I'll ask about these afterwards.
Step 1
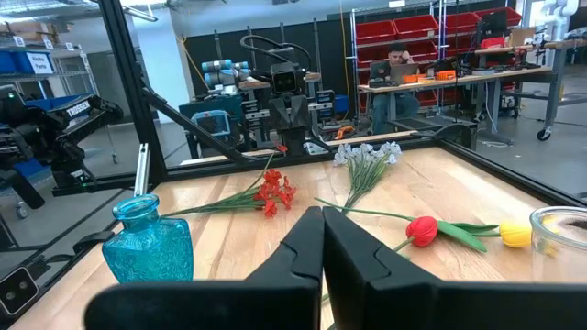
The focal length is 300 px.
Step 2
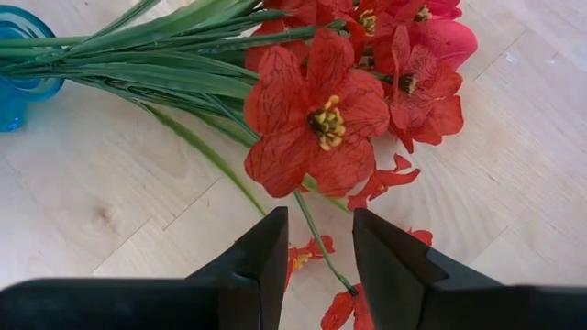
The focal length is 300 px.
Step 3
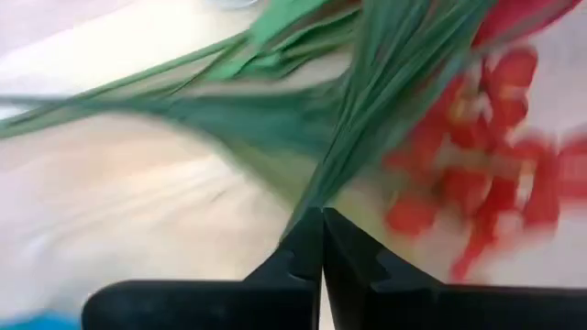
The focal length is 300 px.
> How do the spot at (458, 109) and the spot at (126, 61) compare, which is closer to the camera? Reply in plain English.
The spot at (458, 109) is closer.
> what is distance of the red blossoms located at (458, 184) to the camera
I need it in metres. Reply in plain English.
I'd say 0.14 m.
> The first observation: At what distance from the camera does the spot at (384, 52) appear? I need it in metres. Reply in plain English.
It's 4.00 m away.
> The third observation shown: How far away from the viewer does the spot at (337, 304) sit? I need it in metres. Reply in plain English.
I'd estimate 0.08 m.
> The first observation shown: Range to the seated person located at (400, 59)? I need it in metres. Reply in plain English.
Close to 3.35 m.
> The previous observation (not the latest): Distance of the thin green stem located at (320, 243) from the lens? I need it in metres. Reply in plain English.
0.16 m from the camera.
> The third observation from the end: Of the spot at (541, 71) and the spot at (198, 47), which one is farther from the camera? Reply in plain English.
The spot at (198, 47) is the farther one.
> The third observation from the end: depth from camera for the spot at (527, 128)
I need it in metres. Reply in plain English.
Somewhere near 3.59 m.
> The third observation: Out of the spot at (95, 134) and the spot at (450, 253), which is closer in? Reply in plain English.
The spot at (450, 253) sits closer.
